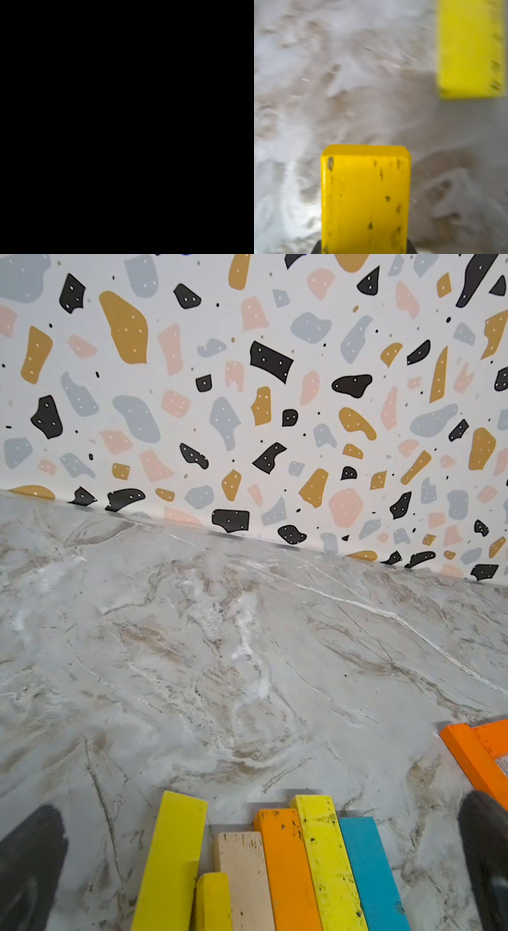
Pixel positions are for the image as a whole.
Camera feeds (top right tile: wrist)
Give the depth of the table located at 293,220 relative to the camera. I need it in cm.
14.8 cm
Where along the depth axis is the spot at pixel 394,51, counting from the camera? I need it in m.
0.130 m
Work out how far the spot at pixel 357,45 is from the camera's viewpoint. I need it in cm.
13.6 cm
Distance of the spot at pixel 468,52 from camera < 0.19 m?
yes
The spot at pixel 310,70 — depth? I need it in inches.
5.7 in
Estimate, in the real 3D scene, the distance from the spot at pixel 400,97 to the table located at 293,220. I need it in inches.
4.3 in
